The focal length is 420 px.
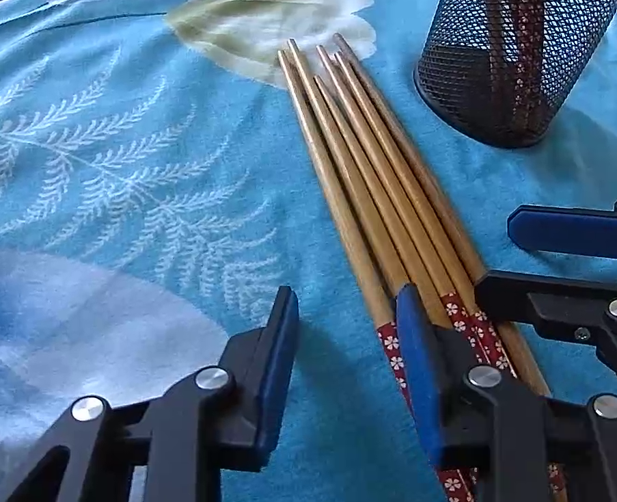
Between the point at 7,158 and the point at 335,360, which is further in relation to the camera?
the point at 7,158

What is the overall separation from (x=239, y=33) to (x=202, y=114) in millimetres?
70

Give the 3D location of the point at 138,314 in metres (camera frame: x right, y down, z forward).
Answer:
(-0.055, 0.022, 0.128)

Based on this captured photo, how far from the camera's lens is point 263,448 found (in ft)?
0.248

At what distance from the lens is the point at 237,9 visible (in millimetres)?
222

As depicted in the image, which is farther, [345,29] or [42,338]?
[345,29]

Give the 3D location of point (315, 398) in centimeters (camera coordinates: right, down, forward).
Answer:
(0.1, 4.5, 12.2)

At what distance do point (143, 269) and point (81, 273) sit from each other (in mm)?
24

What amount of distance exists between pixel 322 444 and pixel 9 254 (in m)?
0.128

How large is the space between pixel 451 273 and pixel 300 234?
56mm

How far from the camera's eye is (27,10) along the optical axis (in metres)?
0.201

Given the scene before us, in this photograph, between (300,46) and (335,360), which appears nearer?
(335,360)

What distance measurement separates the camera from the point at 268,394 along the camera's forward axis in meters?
0.086

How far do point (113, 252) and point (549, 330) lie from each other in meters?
0.145

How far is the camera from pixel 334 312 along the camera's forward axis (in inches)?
5.39

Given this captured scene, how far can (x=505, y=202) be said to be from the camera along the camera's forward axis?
0.169m

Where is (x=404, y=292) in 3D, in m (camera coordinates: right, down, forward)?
(0.028, 0.012, 0.120)

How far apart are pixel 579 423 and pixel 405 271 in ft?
0.275

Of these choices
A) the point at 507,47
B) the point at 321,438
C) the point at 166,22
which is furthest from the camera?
the point at 166,22

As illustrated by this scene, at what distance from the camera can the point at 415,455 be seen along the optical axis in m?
0.115

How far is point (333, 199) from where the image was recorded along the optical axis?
156 millimetres

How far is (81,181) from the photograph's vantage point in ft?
0.493

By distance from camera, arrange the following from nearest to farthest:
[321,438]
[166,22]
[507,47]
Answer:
[321,438], [507,47], [166,22]
